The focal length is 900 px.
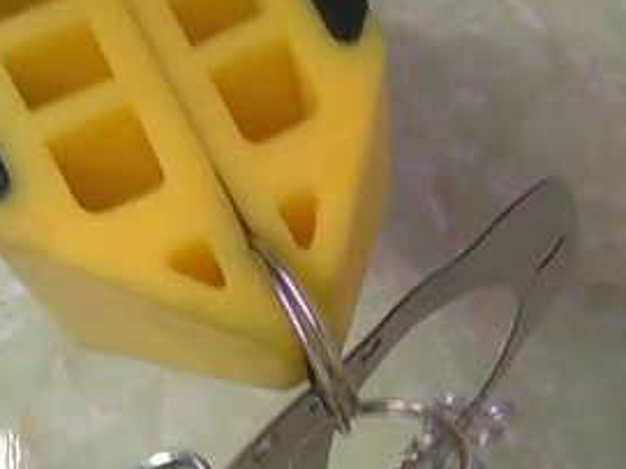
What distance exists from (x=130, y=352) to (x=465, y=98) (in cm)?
30.8

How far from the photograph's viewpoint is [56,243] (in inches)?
3.80

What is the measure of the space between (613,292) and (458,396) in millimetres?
76

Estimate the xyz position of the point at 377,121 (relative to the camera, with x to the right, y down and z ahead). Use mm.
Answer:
(8, -13, 105)

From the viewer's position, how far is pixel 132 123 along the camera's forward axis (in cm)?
10.1

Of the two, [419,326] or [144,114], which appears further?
[419,326]

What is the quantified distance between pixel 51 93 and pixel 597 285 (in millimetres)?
279

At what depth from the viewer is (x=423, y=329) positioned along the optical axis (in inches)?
13.31

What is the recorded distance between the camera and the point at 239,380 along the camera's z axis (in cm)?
10.8

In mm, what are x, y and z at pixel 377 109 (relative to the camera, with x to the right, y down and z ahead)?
(8, -15, 104)

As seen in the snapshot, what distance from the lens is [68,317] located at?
4.26 inches

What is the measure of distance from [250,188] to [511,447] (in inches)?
9.41

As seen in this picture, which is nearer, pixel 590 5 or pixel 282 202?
pixel 282 202

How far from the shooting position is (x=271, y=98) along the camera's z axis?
0.108 m

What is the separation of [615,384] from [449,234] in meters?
0.086

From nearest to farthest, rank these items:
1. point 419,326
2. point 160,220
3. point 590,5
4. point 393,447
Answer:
point 160,220
point 393,447
point 419,326
point 590,5

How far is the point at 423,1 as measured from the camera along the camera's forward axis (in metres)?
0.430

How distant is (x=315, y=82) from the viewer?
0.102 m

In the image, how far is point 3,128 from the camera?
98mm

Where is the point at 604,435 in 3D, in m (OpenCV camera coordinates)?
(0.103, 0.071, 0.312)

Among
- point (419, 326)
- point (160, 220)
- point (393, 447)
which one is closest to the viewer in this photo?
point (160, 220)

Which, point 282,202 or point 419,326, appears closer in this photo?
point 282,202
